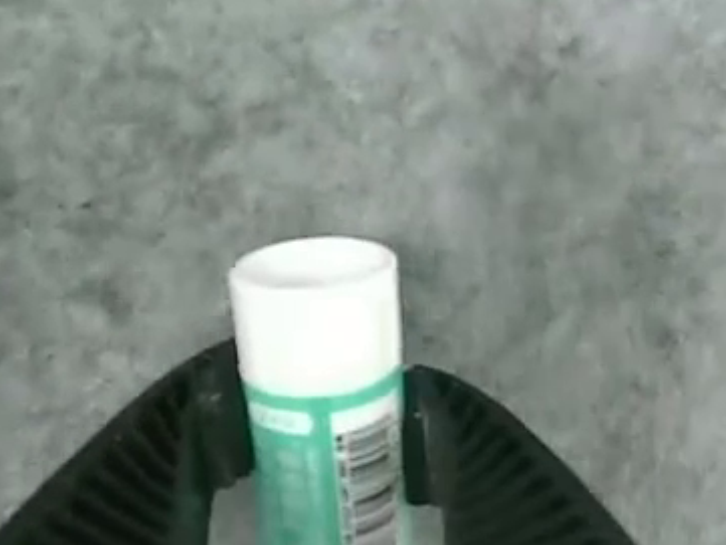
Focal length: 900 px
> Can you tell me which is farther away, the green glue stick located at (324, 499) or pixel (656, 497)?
Pixel (656, 497)
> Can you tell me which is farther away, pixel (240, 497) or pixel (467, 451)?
Pixel (240, 497)
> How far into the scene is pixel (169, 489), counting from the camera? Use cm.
Approximately 10.0 centimetres
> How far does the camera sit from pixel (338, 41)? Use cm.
Approximately 11.9 centimetres
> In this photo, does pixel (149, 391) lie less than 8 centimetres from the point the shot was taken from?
No
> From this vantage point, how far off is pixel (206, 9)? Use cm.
Approximately 11.5 centimetres
